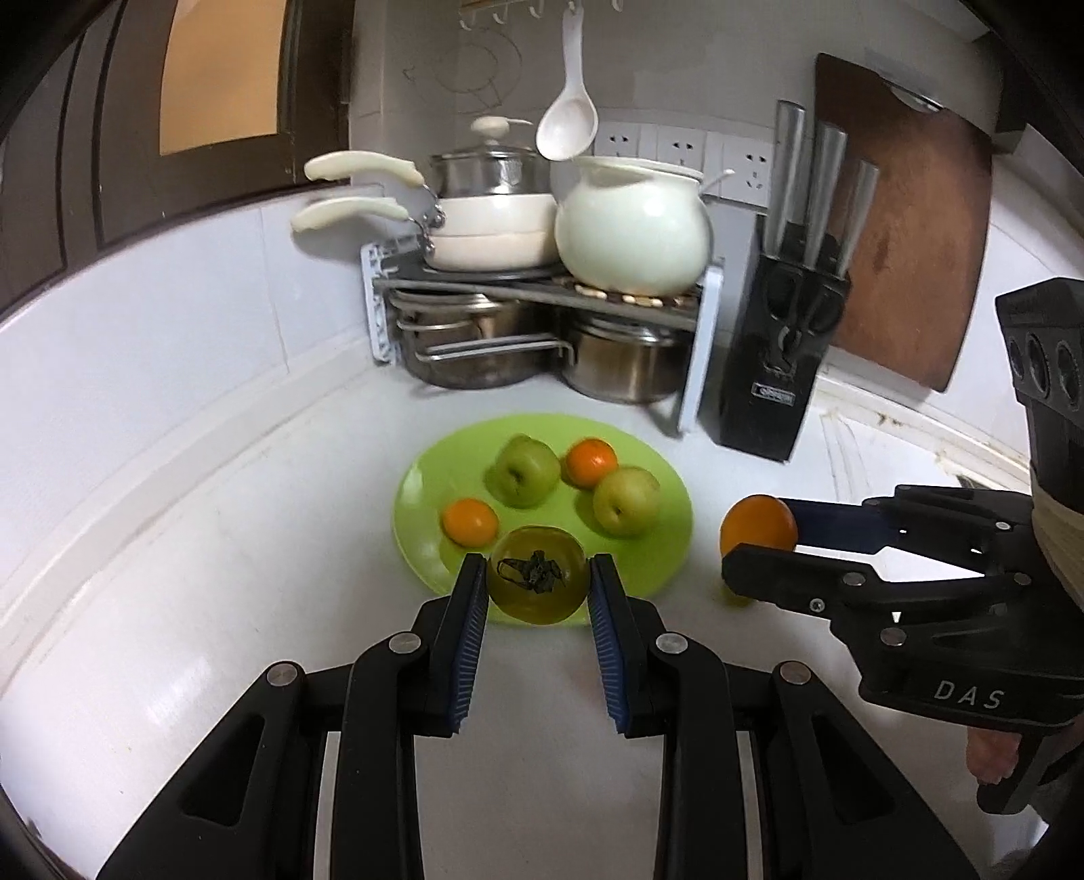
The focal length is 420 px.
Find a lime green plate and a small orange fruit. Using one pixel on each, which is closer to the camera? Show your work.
Lime green plate: pixel (449, 472), depth ≈ 33.7 cm
Small orange fruit: pixel (468, 520), depth ≈ 27.0 cm
Compare the depths: 27.0 < 33.7
Closer to the camera: small orange fruit
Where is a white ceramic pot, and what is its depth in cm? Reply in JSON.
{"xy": [634, 230], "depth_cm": 30.8}
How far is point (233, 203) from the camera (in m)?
0.31
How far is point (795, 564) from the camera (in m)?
0.11
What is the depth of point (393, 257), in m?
0.46
